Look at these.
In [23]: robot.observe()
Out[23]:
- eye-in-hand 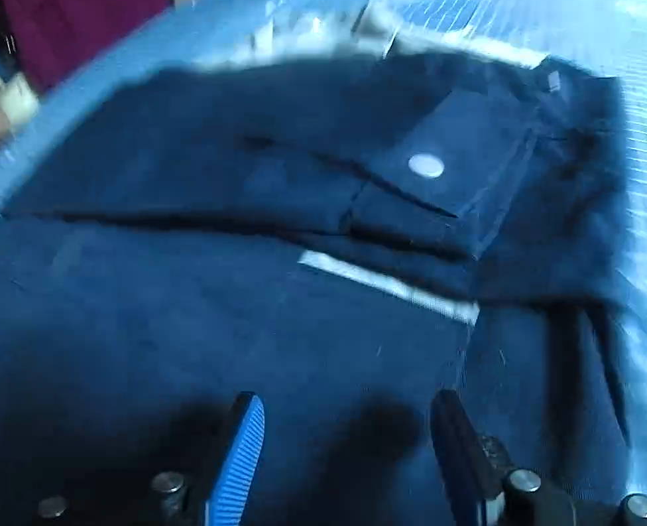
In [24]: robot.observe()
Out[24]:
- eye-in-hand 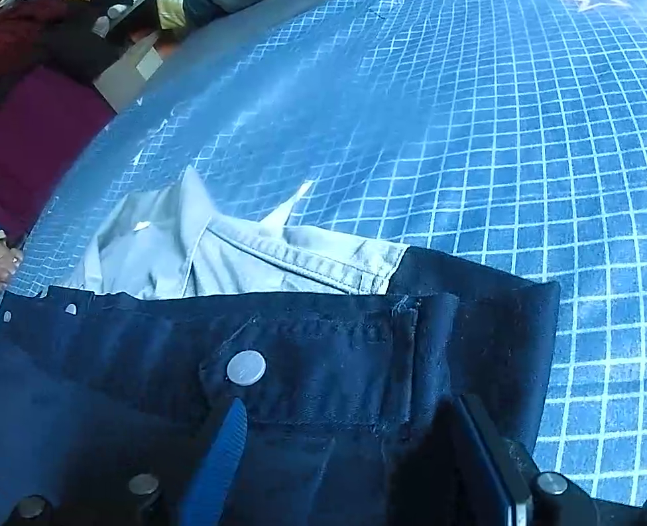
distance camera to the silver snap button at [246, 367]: 14.5 centimetres
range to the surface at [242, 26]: 69.7 centimetres
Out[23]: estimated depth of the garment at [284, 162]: 19.3 centimetres
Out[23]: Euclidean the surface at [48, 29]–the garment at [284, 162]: 102.8 centimetres
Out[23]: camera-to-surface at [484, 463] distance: 7.5 centimetres
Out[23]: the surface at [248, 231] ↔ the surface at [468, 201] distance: 9.6 centimetres
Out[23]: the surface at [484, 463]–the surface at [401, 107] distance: 18.0 centimetres
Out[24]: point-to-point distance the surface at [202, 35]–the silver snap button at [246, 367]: 98.5 centimetres
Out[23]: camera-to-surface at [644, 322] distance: 11.1 centimetres
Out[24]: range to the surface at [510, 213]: 15.5 centimetres
